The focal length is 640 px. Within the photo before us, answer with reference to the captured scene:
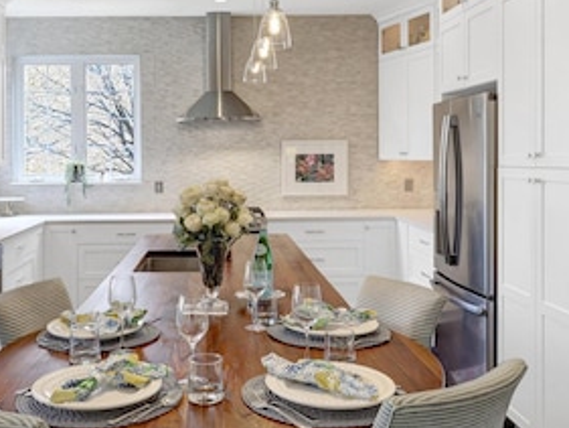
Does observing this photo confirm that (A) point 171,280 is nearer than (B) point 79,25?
Yes

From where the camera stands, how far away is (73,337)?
73.1 inches

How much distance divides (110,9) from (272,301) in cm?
383

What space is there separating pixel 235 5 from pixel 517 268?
3.17 meters

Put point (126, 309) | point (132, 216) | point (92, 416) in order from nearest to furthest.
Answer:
1. point (92, 416)
2. point (126, 309)
3. point (132, 216)

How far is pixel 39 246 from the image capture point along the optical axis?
5010 mm

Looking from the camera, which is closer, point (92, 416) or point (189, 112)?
point (92, 416)

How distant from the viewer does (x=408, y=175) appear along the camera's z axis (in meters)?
5.92

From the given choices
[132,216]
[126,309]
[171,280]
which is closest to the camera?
[126,309]

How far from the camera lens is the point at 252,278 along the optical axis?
8.10 ft

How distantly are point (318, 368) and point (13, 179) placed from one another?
4.69 meters

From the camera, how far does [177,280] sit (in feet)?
9.76

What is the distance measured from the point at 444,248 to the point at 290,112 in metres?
2.32

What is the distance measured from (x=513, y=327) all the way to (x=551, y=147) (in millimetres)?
941

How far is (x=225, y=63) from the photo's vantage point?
5553mm

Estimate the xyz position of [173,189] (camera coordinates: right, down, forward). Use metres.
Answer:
(-1.02, -0.23, 5.71)

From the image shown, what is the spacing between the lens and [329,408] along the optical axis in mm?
1519

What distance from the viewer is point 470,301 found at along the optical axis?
3.69 m

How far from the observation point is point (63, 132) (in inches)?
221

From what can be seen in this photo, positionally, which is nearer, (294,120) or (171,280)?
(171,280)

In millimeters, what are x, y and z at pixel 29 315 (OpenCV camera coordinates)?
(-981, 386, 2384)

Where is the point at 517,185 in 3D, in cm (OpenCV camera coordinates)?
(112, -15, 324)

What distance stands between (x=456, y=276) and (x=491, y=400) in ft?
8.09
